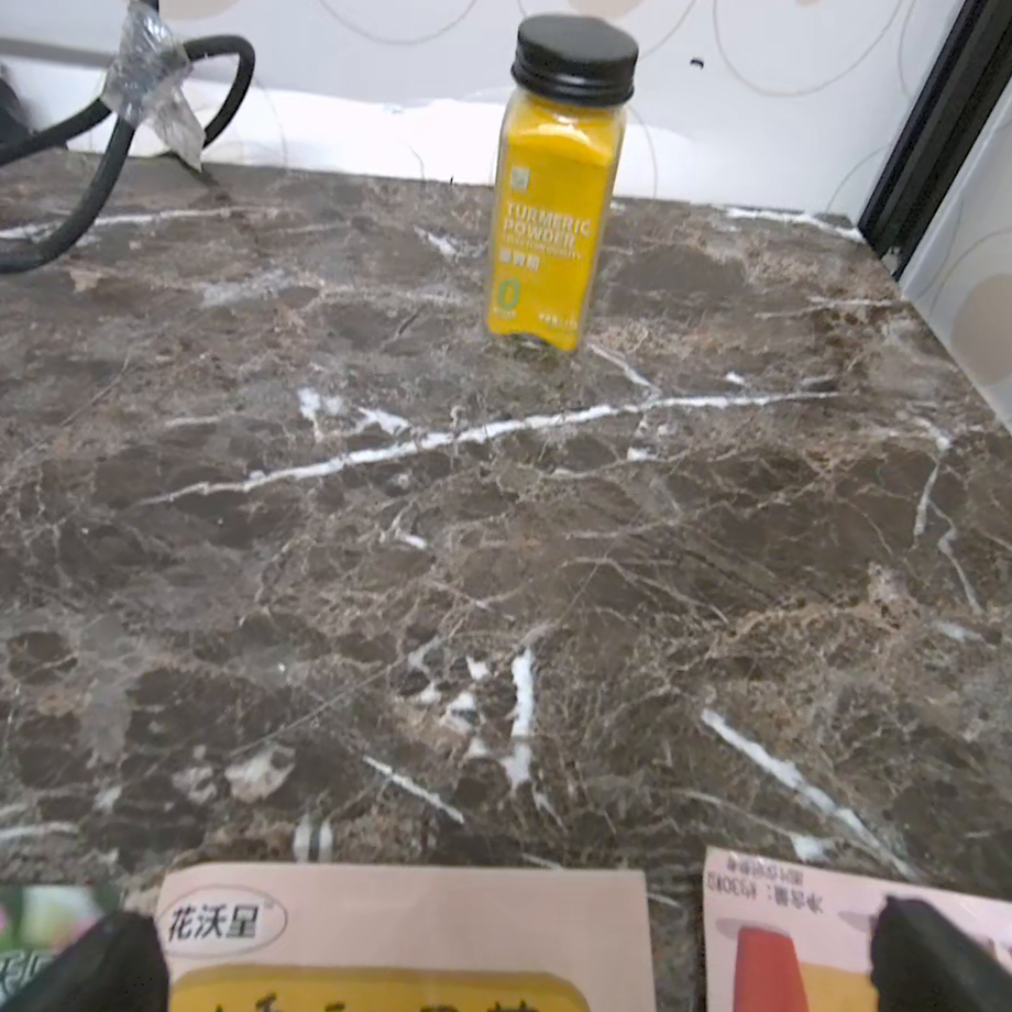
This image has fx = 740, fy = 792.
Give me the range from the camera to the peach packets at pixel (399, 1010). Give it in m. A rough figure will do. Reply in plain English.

The z-distance from the camera to the peach packets at pixel (399, 1010) is 0.16 metres.

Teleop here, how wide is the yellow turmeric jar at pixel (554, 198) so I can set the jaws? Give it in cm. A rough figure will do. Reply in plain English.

The estimated width of the yellow turmeric jar at pixel (554, 198) is 4 centimetres.

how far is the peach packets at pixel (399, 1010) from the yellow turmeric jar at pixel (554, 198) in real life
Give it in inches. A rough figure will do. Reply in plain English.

The real-world distance between the yellow turmeric jar at pixel (554, 198) and the peach packets at pixel (399, 1010) is approximately 9 inches.

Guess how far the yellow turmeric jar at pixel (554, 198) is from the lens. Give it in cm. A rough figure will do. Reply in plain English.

Measured from the camera, the yellow turmeric jar at pixel (554, 198) is 27 centimetres away.

